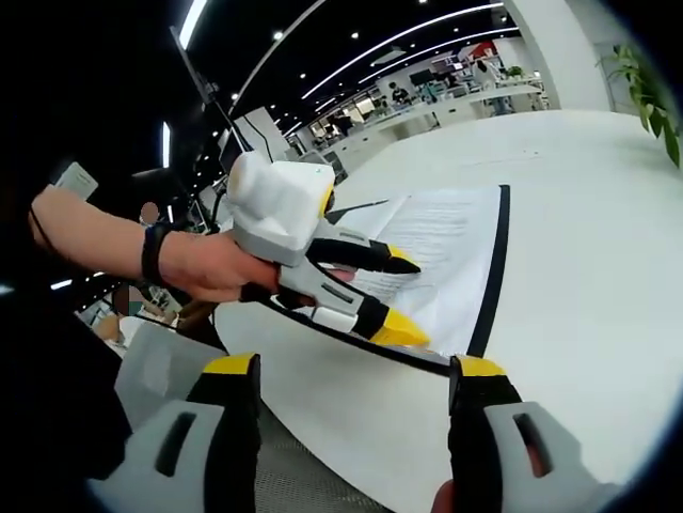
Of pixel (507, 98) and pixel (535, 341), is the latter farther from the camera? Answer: no
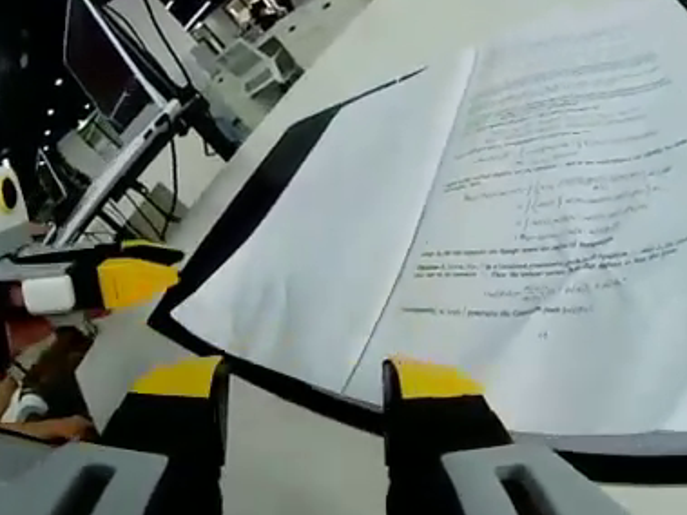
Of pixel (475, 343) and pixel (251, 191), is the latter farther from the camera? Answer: yes
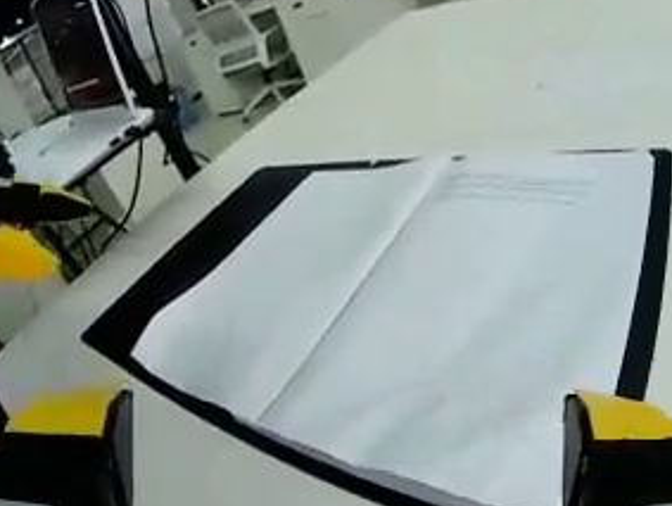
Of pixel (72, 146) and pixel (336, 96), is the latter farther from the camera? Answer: yes
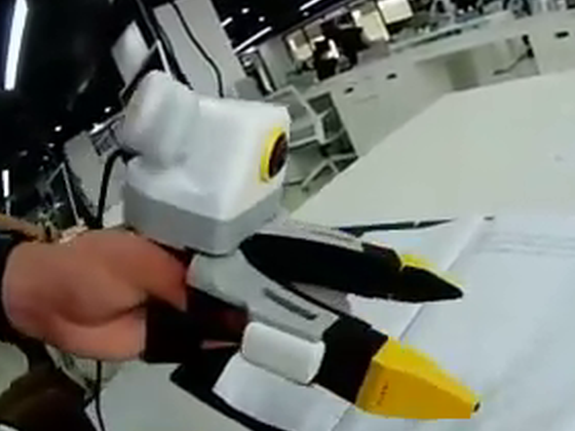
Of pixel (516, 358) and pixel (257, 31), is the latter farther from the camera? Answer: yes
